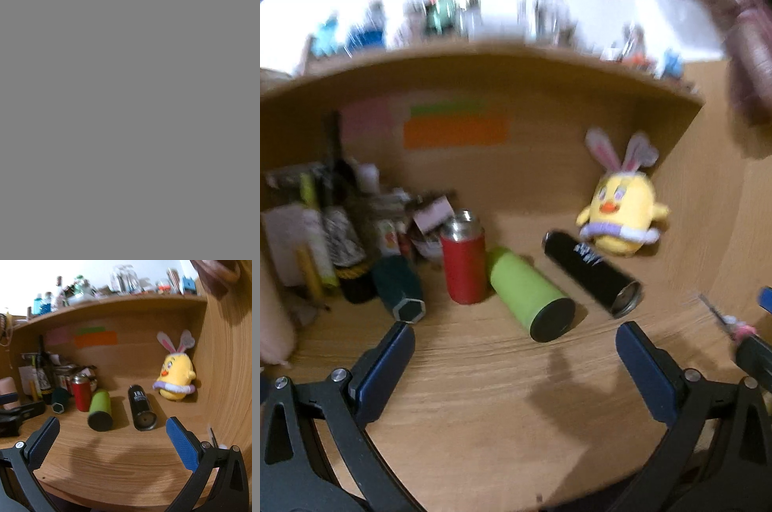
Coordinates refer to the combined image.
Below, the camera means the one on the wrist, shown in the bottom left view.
What's the real length of the red cup at column 81, row 393, longest dimension?
Answer: 132 millimeters or so.
Tell me the width of the red cup at column 81, row 393 in the real world.
Answer: Looks like 64 millimeters.
Depth reading at the green cup at column 100, row 409?
Answer: 314 millimeters.
